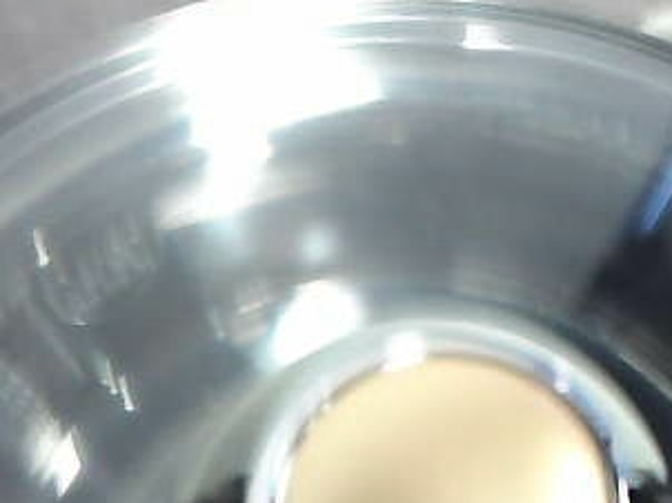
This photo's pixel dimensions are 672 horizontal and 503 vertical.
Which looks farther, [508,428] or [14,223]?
[14,223]

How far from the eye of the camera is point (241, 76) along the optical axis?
218 millimetres

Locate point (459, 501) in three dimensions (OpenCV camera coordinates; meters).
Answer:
(0.013, 0.027, 0.105)

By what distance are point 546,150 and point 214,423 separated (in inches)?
3.78

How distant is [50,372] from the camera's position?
0.709 ft

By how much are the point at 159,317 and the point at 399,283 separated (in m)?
0.055

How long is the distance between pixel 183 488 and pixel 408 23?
0.113 metres

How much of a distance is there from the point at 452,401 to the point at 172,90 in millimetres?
125

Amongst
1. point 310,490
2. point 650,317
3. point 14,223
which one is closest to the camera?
point 310,490

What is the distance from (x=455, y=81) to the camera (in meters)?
0.220

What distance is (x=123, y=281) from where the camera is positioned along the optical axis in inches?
8.68

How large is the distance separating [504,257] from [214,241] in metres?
0.067

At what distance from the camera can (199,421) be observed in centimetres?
22.9

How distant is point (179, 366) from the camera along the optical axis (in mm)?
228

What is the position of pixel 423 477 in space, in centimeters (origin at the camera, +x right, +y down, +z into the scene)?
(0.9, 2.4, 10.7)

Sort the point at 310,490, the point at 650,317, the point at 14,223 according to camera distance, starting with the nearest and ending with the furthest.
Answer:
1. the point at 310,490
2. the point at 14,223
3. the point at 650,317

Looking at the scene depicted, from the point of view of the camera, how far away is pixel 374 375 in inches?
4.53

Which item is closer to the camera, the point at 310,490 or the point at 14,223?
the point at 310,490

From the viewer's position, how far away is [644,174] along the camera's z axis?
221mm

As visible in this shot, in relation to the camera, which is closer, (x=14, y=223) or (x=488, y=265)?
(x=14, y=223)

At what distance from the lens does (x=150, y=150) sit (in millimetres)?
218

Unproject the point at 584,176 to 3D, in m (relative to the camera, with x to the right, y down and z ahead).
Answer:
(0.056, -0.017, 0.224)

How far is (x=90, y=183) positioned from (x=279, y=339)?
53mm
